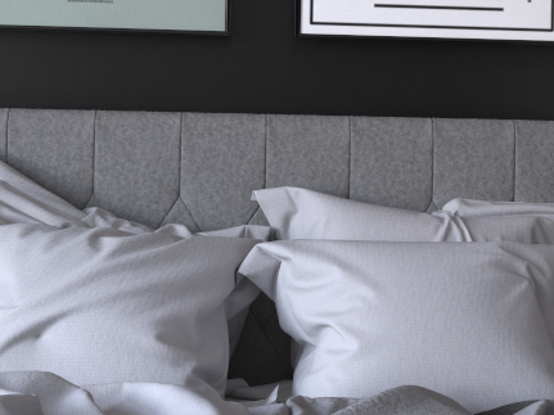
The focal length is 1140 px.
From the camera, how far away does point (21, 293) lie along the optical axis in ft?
8.32

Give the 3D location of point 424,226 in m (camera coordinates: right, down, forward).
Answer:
(0.38, 0.05, 2.93)

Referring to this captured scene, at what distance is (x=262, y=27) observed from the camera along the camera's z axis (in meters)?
3.24

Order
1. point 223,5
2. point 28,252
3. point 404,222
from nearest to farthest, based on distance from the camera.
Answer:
point 28,252
point 404,222
point 223,5

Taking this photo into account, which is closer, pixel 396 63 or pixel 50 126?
pixel 50 126

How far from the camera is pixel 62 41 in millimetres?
3207

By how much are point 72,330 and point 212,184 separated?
2.37ft

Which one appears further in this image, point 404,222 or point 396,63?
point 396,63

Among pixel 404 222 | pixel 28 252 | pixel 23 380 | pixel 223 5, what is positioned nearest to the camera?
pixel 23 380

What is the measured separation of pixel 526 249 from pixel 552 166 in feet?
1.51

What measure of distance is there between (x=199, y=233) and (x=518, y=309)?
2.81ft

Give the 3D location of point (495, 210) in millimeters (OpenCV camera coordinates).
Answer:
(591, 7, 3075)

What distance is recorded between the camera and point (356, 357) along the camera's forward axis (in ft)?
8.18

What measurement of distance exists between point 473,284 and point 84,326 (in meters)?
0.87

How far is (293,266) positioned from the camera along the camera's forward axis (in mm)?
2717

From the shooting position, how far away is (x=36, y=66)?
321cm

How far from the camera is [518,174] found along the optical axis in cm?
313

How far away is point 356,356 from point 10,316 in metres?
0.75

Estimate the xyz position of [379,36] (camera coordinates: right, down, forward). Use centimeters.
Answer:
(29, -48, 320)

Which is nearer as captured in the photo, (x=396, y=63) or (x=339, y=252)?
(x=339, y=252)

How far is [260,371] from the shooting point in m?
3.10

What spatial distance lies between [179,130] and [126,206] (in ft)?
0.81

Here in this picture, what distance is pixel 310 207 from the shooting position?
298cm
